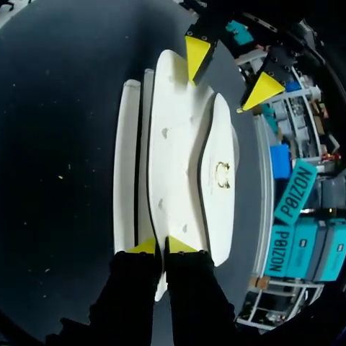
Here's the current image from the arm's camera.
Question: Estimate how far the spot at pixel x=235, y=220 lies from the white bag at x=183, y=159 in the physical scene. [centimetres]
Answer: ~23.3 cm

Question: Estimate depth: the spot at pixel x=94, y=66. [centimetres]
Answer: ~11.0 cm

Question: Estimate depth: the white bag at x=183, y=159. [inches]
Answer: ~4.7 in

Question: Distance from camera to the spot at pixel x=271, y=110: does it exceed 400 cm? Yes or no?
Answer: no

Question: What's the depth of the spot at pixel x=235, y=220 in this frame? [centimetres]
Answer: ~28.6 cm

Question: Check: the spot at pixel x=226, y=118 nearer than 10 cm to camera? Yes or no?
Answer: no

